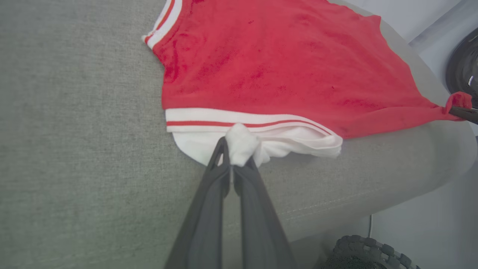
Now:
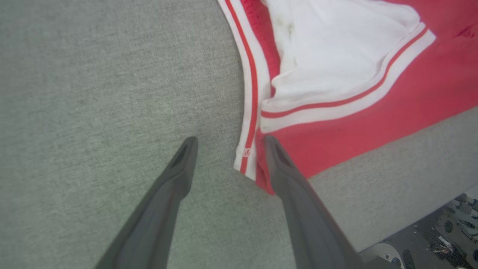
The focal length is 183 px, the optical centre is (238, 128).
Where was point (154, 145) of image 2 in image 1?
[77, 58]
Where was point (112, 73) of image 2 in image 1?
[70, 11]
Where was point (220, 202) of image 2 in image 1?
[114, 115]
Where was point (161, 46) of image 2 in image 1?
[115, 9]
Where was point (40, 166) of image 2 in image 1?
out of view
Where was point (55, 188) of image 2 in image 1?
out of view
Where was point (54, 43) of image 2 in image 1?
out of view
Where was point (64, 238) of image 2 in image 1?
out of view
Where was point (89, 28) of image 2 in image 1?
out of view
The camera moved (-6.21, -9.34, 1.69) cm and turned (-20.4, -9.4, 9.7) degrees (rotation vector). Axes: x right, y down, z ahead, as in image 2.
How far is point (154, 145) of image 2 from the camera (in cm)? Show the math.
Match in image 1: (77, 58)
Lens distortion: too large to triangulate
Depth ~ 11.5 cm
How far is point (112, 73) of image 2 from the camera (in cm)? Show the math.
Match in image 1: (70, 11)
Lens distortion: too large to triangulate
Depth ~ 11.6 cm
